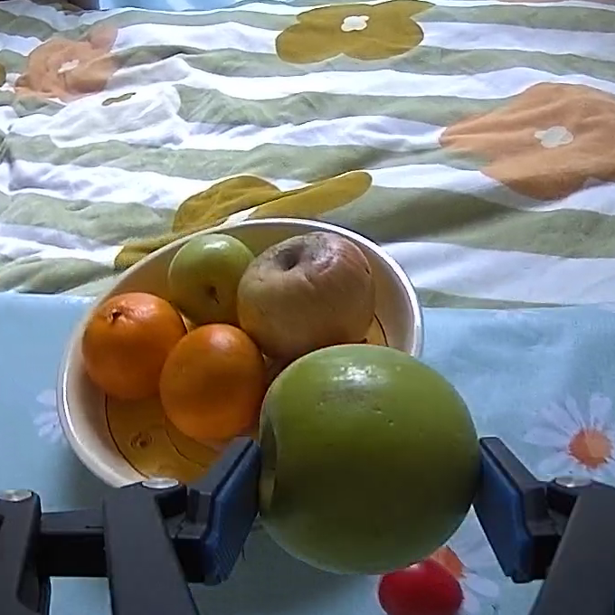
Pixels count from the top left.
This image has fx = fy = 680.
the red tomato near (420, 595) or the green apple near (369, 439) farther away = red tomato
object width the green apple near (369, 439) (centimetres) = 4
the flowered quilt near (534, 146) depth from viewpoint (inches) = 32
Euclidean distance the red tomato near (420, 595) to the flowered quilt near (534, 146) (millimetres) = 675
